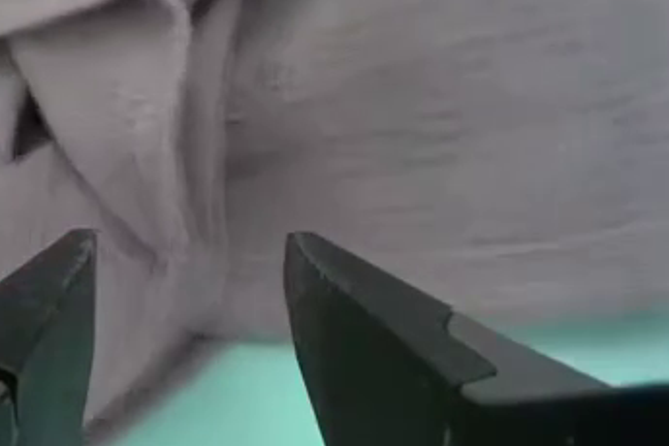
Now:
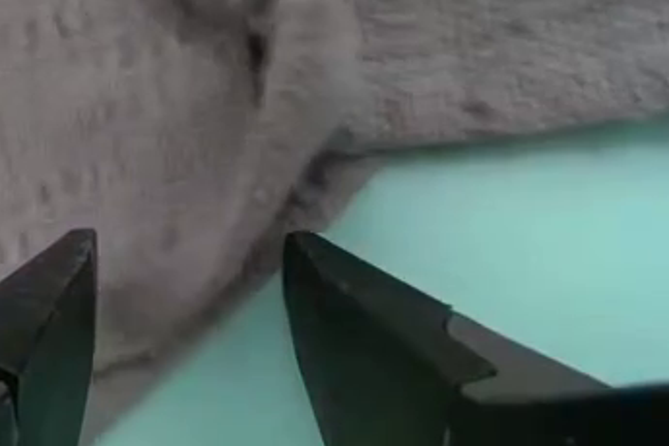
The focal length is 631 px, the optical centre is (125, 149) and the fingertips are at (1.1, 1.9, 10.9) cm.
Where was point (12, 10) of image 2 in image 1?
[26, 223]
